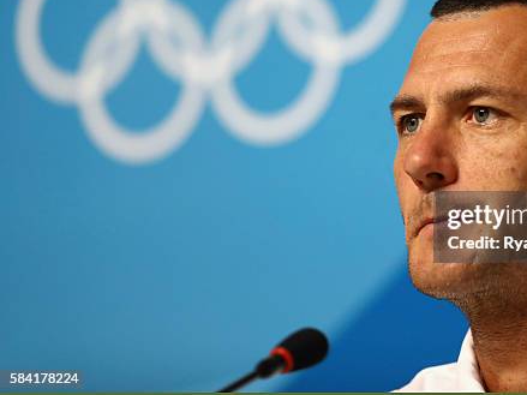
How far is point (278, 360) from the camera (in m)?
5.25
